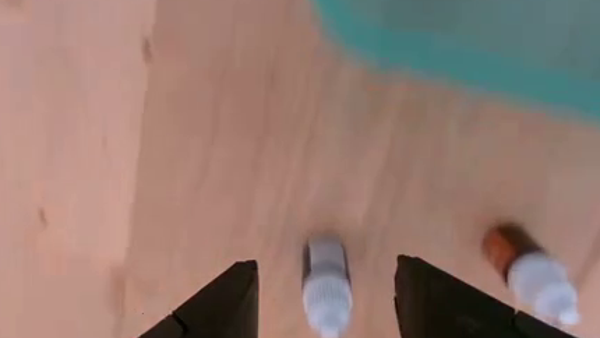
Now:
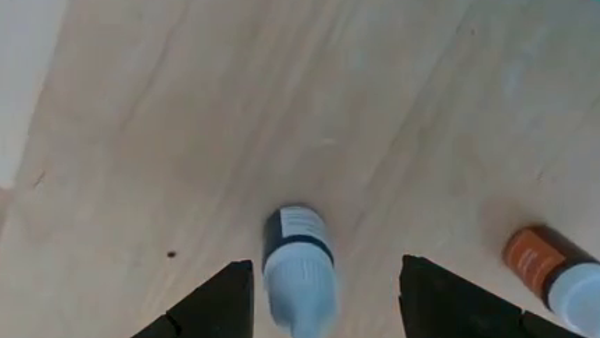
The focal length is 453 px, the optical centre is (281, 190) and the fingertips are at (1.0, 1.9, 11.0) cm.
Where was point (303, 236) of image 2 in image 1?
[322, 261]
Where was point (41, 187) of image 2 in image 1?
[145, 257]
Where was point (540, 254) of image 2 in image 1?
[501, 248]
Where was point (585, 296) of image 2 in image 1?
[529, 279]
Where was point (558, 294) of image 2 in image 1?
[513, 277]
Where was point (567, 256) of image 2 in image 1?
[519, 249]
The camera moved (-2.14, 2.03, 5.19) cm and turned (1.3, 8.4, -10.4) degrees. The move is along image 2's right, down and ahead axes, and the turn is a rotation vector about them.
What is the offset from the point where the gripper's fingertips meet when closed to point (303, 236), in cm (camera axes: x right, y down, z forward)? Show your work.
In image 1: (322, 261)
Lens distortion: small
With the camera's turn undone = (322, 261) rotated by (-1.3, -8.4, 10.4) degrees = (241, 272)
Parallax in x = 241 - 303 = -62 px
Pixels from centre = 241 - 281 = -40 px
Depth = (focal length * move right - pixels from centre * move ahead) / parallax = (453 * (-2.14) - (-40) * 5.19) / (-62) = (-969.42 - (-207.6)) / (-62) = -761.82 / (-62) = 12.3 cm
Right of the camera = (x - centre x) * depth / focal length = (303 - 281) * 12.3 / 453 = 0.6 cm
Down from the camera = (y - centre y) * depth / focal length = (236 - 190) * 12.3 / 453 = 1.2 cm
Offset = (right, down, depth) - fingertips = (0.6, 1.2, 12.3) - (1.0, 1.9, 11.0) = (-0.4, -0.7, 1.3) cm
Is that point where the fingertips would close? maybe
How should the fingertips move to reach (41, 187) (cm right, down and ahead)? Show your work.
In image 1: (145, 257)
Lens distortion: small
With the camera's turn undone = (145, 257) rotated by (-1.3, -8.4, 10.4) degrees = (57, 238)
Parallax in y = 238 - 187 = 51 px
Pixels from centre = 238 - 190 = 48 px
Depth = (focal length * move down - pixels from centre * move ahead) / parallax = (453 * 2.03 - 48 * 5.19) / 51 = (919.59 - 249.12) / 51 = 670.47 / 51 = 13.1 cm
Right of the camera = (x - centre x) * depth / focal length = (41 - 281) * 13.1 / 453 = -6.9 cm
Down from the camera = (y - centre y) * depth / focal length = (187 - 190) * 13.1 / 453 = -0.1 cm
Offset = (right, down, depth) - fingertips = (-6.9, -0.1, 13.1) - (1.0, 1.9, 11.0) = (-7.9, -2.0, 2.1) cm
Is that point where the fingertips would close? no
